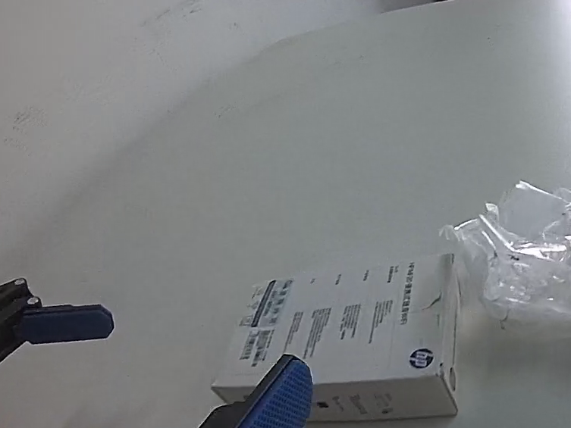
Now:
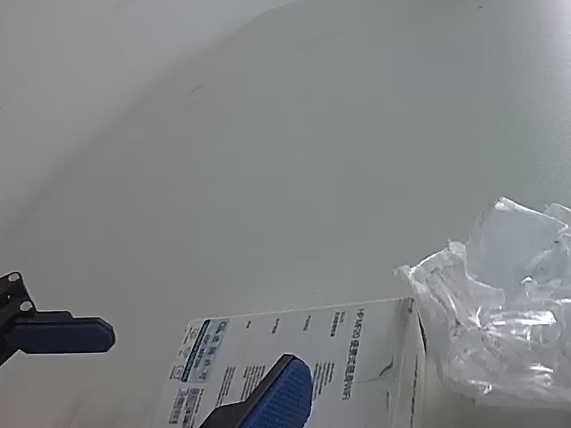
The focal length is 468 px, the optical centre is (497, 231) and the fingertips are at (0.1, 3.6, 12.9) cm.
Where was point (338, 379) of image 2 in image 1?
[396, 311]
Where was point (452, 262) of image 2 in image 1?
[487, 219]
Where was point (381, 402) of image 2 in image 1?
[433, 323]
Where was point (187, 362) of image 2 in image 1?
[256, 312]
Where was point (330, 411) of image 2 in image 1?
[391, 333]
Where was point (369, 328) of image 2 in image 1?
[419, 275]
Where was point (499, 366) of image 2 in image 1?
[524, 292]
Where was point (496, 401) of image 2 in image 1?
[523, 317]
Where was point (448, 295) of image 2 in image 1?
[486, 236]
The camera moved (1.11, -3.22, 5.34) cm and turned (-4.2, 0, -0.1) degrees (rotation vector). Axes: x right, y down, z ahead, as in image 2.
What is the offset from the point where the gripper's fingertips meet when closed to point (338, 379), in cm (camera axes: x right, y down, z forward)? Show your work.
In image 1: (396, 311)
Lens distortion: too large to triangulate
Estimated depth ≈ 15.3 cm
Right of the camera ≈ -5.7 cm
Down from the camera ≈ 5.3 cm
Offset = (right, down, depth) - fingertips = (-5.7, 5.3, 15.3) - (0.1, 3.6, 12.9) = (-5.8, 1.7, 2.4) cm
If I closed now, would that point be between the fingertips? no
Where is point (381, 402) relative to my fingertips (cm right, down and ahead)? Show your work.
In image 1: (433, 323)
Lens distortion: too large to triangulate
Estimated depth ≈ 14.4 cm
Right of the camera ≈ -3.9 cm
Down from the camera ≈ 5.7 cm
Offset = (right, down, depth) - fingertips = (-3.9, 5.7, 14.4) - (0.1, 3.6, 12.9) = (-4.0, 2.1, 1.5) cm
If I closed now, would that point be between the fingertips? no
